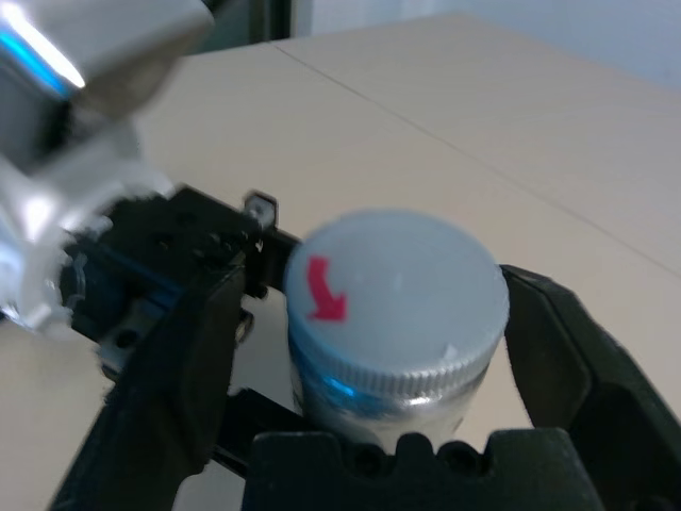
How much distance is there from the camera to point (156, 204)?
153 mm

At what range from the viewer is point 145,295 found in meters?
0.132

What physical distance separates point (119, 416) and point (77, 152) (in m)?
0.097

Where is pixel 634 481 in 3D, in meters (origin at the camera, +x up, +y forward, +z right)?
(-0.039, 0.071, 0.052)

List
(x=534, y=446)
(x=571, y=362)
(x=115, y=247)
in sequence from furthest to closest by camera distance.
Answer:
(x=115, y=247), (x=571, y=362), (x=534, y=446)

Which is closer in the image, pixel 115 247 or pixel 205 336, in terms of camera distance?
pixel 205 336

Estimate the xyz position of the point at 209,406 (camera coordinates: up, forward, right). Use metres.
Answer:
(-0.033, 0.090, -0.027)

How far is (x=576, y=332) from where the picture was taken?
8.9cm

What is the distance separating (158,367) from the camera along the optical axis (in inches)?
3.11

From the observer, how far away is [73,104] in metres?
0.100

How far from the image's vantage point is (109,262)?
131mm

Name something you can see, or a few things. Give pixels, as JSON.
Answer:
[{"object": "cap", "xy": [399, 293]}]

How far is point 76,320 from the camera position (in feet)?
0.431

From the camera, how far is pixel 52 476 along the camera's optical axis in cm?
24.5

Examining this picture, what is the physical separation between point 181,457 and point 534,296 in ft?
0.286

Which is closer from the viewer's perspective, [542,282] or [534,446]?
[534,446]

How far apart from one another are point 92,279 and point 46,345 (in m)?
0.231
